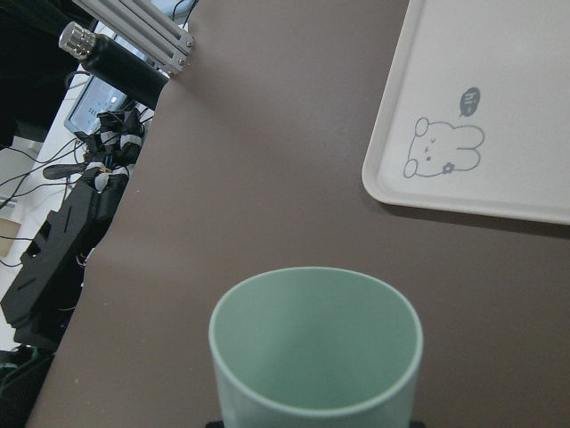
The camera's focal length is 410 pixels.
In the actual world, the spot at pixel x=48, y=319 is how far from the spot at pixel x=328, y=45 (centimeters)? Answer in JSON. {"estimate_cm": 56.6}
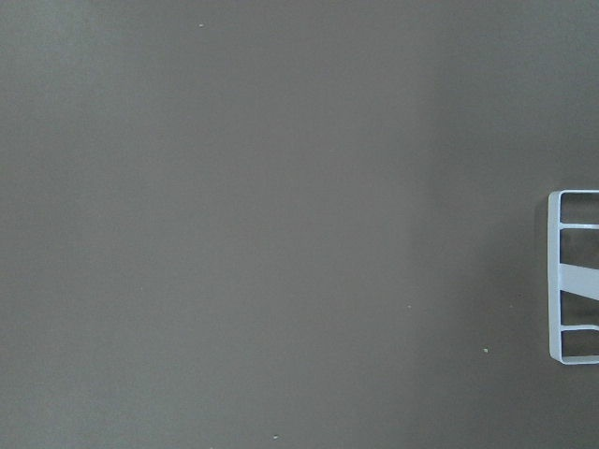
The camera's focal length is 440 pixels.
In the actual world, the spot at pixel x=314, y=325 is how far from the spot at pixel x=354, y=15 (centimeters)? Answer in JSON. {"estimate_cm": 24.0}
